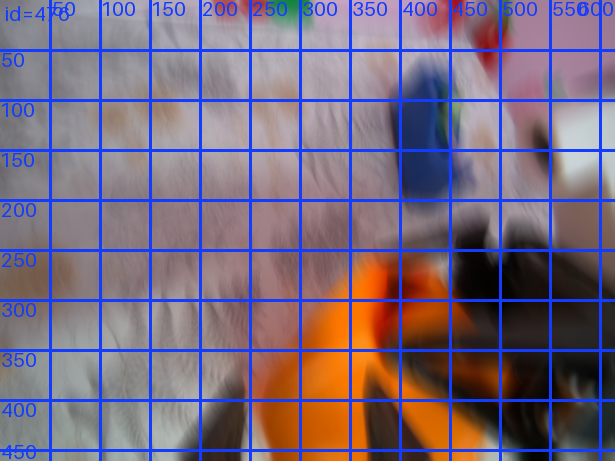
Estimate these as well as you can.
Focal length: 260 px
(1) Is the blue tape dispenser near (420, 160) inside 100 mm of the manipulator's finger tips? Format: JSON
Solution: {"answer": false}
